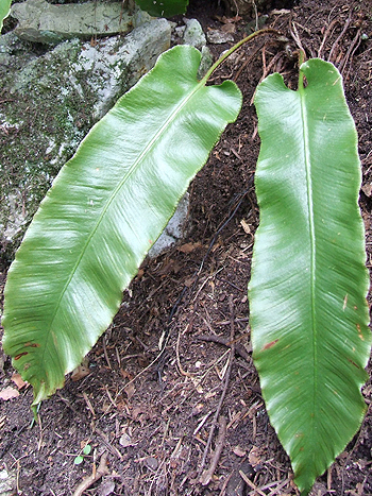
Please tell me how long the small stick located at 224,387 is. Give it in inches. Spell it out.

five inches

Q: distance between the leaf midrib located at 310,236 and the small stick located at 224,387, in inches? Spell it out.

five inches

